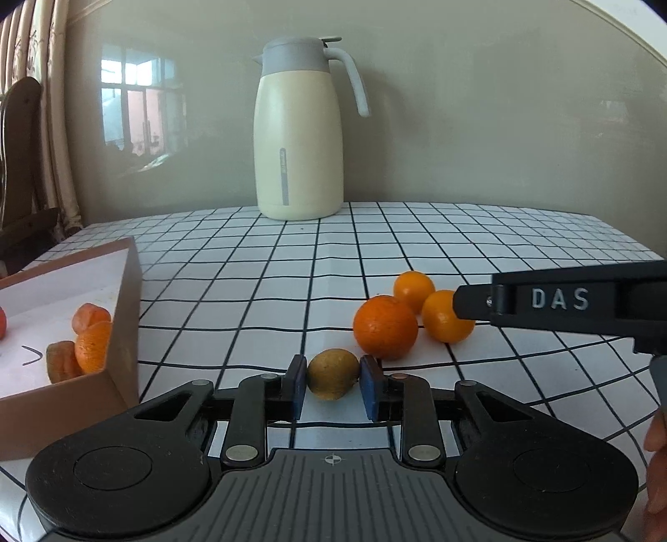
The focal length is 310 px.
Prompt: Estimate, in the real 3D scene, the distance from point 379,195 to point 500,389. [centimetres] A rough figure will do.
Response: ~45 centimetres

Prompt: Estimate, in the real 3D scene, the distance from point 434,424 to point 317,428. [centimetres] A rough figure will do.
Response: ~8 centimetres

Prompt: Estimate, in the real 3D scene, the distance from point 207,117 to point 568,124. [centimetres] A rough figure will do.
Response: ~74 centimetres

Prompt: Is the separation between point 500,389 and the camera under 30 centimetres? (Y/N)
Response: Y

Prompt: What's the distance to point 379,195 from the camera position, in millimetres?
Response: ~546 millimetres

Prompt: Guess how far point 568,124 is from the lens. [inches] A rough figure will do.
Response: ~18 inches

